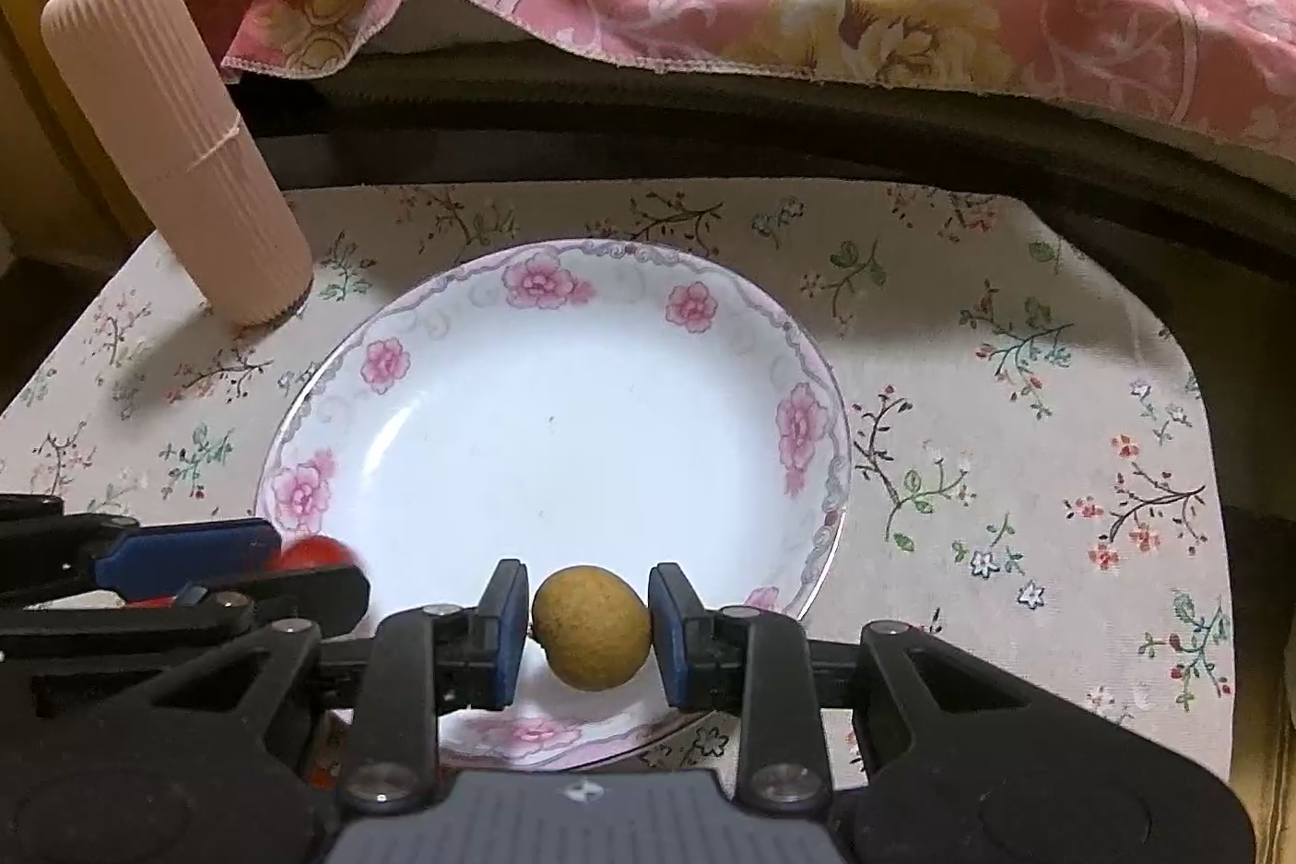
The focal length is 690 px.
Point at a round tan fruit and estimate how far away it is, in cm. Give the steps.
Location: (593, 628)
Edges: (563, 569), (623, 685)
Size in pixels = sqrt((623 - 563)**2 + (685 - 569)**2) = 131 px
True size ~ 2.6 cm
Depth = focal length * true size / size in pixels = 690 * 2.6 / 131 = 13.7 cm
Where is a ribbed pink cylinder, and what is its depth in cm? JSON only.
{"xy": [181, 148], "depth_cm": 22.4}
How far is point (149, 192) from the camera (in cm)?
23.5
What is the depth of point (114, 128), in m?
0.208
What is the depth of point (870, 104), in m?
0.220
